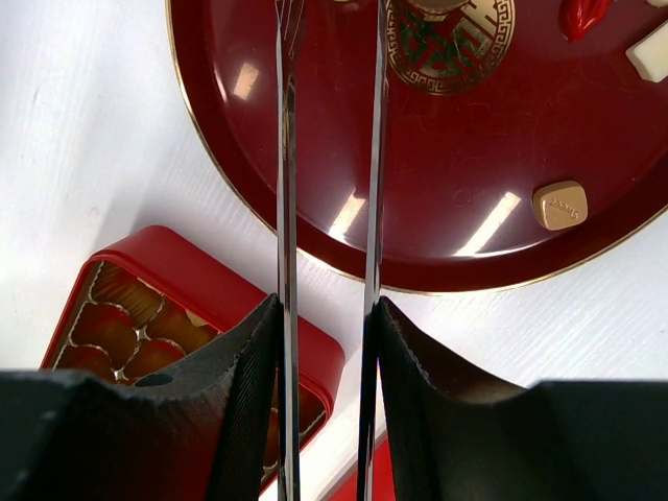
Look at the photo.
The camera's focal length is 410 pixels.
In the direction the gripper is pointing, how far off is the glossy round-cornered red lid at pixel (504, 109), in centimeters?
12.5 cm
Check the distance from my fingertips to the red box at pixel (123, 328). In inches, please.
8.3 in
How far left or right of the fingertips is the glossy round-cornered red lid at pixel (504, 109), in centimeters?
Right: 9.7 cm
